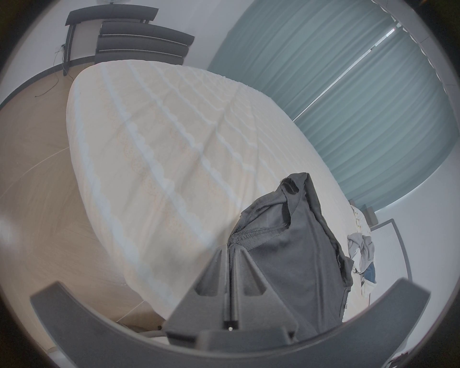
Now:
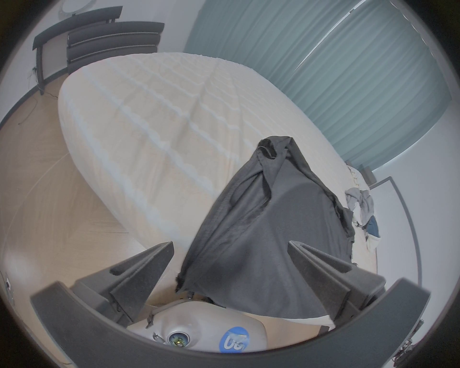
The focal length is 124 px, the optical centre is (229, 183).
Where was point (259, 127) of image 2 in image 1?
[274, 168]
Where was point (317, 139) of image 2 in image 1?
[326, 178]
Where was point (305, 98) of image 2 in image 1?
[317, 133]
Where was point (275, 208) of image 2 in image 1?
[279, 268]
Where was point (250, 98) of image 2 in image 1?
[267, 131]
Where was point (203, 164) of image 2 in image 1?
[209, 215]
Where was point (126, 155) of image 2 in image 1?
[120, 191]
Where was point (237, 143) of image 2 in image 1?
[250, 189]
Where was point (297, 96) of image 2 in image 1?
[310, 131]
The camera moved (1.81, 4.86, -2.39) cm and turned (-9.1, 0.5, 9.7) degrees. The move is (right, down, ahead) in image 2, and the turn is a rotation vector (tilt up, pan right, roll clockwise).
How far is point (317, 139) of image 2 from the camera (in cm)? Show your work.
Match in image 1: (326, 178)
Lens distortion: too large to triangulate
Estimated depth ~ 71.5 cm
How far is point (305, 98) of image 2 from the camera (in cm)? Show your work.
Match in image 1: (317, 133)
Lens distortion: too large to triangulate
Estimated depth ~ 114.7 cm
